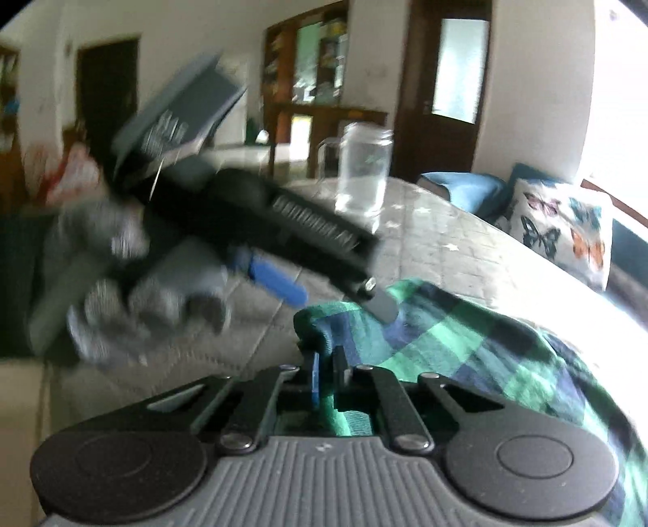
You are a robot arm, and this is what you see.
How far away does pixel 518,179 sit from the point where this was shot in feet?

Approximately 4.6 ft.

I'm wondering how far pixel 570,405 is from pixel 410,259. Give it in feet.

Just about 0.8 ft.

Quick one: pixel 434,91 nearer the lens than pixel 267,101? Yes or no?

yes

Guess how far pixel 198,269 is from the lens. Give it in feet.

I'd estimate 0.5 ft.

Let me know the depth of pixel 315,134. Give it in feet.

The depth is 9.6 ft.

From this vantage point, how far off is pixel 570,405 in feet?

Roughly 0.5 ft.

what is distance between pixel 198,269 and pixel 267,101
Give it in feet.

Estimated: 16.4 ft.

Find the distance between pixel 410,259 and the camera. Give it in feet.

Looks like 1.2 ft.

